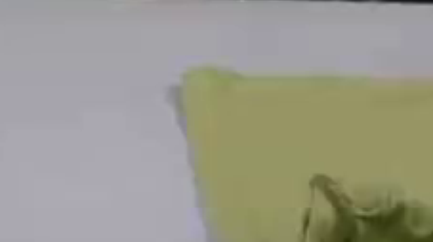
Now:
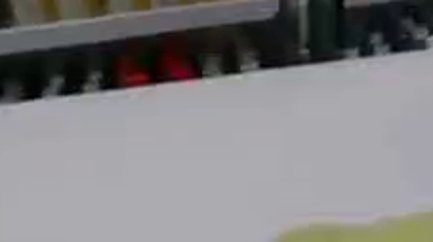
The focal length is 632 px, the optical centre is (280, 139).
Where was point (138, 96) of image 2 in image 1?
[72, 0]
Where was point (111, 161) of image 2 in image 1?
[30, 45]
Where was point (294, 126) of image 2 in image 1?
[202, 41]
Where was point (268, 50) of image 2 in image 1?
hidden
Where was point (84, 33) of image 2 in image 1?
out of view
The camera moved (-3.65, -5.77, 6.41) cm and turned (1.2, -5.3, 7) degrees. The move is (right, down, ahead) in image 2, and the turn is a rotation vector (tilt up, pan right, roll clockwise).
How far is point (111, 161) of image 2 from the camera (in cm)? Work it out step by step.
Same point in image 1: (30, 45)
Lens distortion: small
Corrected for the turn = (30, 45) rotated by (-1.2, 5.3, -7) degrees = (87, 88)
Disparity in y = 88 − 161 = -73 px
Pixels from centre = 88 − 139 = -51 px
Depth = (focal length × move down − pixels from centre × move ahead) ÷ disparity = (632 × (-5.77) − (-51) × 6.41) ÷ (-73) = (-3646.64 − (-326.91)) ÷ (-73) = -3319.73 ÷ (-73) = 45.5 cm
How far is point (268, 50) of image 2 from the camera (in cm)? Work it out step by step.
Same point in image 1: hidden, so can't triangulate
Depth ≈ 124.2 cm
